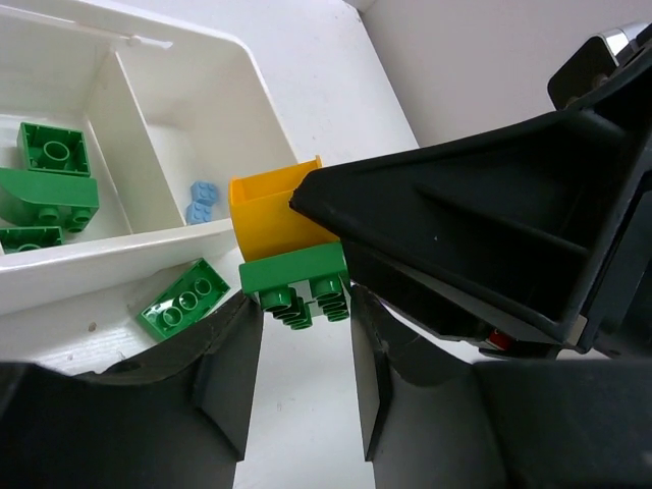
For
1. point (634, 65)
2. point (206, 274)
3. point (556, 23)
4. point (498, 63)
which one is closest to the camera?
point (634, 65)

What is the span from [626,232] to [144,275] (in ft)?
0.835

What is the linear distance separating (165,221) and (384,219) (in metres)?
0.165

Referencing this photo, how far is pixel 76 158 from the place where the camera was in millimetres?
242

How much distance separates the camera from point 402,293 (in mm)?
183

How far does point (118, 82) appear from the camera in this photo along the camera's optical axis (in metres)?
0.239

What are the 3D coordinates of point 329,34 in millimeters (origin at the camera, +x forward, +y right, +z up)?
(617, 2, 337)

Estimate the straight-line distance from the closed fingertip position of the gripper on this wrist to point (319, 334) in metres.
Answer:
0.216

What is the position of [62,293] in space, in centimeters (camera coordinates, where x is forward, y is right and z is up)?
(21.6, -14.5, -2.4)

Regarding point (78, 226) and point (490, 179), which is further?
point (78, 226)

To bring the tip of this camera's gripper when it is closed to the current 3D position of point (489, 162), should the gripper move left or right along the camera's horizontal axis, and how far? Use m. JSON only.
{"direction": "right", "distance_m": 0.054}

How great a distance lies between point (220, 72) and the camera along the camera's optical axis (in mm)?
295

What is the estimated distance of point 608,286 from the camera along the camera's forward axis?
0.379 ft

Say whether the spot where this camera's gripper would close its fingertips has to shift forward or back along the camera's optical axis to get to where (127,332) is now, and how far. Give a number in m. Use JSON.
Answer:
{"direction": "forward", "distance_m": 0.097}

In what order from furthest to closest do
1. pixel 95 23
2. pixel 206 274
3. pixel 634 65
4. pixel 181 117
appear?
pixel 181 117 → pixel 206 274 → pixel 95 23 → pixel 634 65

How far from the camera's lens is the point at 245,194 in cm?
13.7

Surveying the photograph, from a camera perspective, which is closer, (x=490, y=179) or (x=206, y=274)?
(x=490, y=179)

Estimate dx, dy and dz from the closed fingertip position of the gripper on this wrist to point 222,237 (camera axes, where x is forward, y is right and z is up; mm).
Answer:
(83, -56, 23)

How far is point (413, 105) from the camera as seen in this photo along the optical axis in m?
0.736

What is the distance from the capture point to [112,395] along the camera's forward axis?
0.146 feet

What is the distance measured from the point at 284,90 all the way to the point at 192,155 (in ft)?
0.617

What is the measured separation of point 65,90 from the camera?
250 mm

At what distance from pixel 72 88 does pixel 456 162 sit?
9.93 inches

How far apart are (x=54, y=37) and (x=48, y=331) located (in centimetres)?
16.1

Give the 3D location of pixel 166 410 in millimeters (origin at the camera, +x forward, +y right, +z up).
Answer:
(52, -21, -21)

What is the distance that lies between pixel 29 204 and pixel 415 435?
0.231 metres

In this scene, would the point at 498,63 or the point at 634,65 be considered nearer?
the point at 634,65
